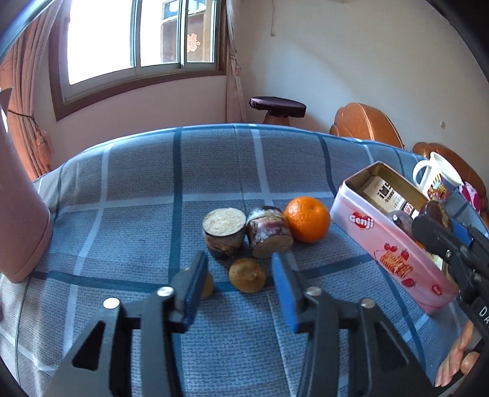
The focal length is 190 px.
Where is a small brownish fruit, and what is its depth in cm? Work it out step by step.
Pixel: (247, 275)
Edges: (235, 288), (259, 264)
Size in pixels = √((259 - 235)² + (288 - 264)²) = 34 px
Physical size ≈ 2.5 cm
Distance from the camera = focal length × physical size / size in pixels = 190 × 2.5 / 34 = 14.0 cm
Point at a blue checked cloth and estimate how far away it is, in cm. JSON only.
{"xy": [137, 198], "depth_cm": 19.9}
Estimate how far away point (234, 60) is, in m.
1.657
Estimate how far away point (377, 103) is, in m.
1.555
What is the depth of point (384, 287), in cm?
13.4
